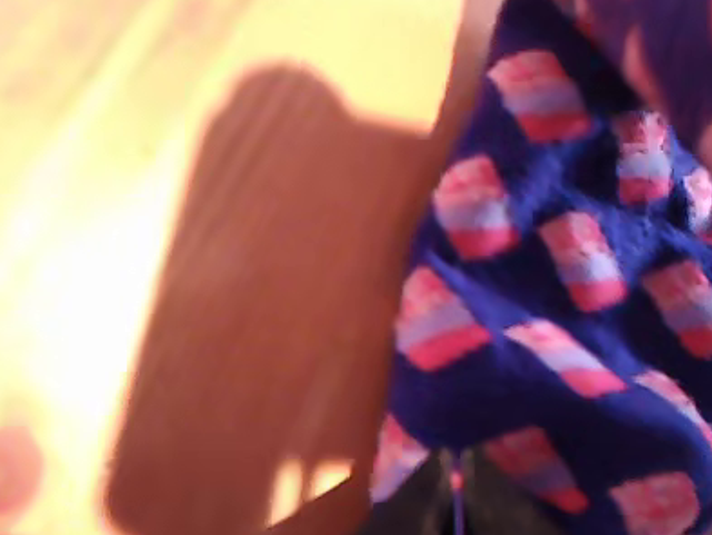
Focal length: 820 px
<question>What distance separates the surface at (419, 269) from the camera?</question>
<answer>15.9 cm.</answer>
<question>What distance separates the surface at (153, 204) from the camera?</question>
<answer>15.9 cm.</answer>
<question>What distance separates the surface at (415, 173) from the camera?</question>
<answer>17.9 cm.</answer>
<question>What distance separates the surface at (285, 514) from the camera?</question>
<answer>15.4 cm.</answer>
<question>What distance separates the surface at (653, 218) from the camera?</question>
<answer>16.1 cm.</answer>
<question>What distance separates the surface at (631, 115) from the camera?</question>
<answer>16.2 cm.</answer>
